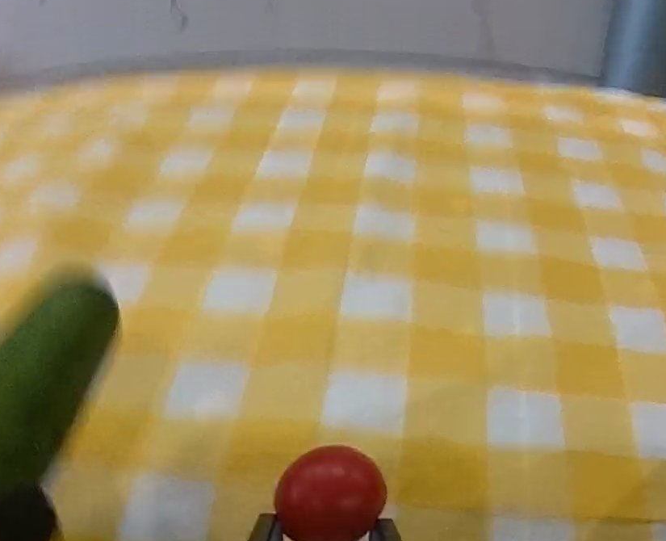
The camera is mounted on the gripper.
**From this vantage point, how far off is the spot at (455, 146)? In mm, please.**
About 352 mm.

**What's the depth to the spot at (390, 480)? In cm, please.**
The camera is 18.6 cm from the spot at (390, 480).

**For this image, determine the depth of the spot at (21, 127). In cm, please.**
39.7 cm or so.

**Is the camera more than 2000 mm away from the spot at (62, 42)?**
nope

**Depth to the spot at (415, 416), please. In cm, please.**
Around 20.5 cm.

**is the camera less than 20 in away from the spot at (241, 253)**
yep

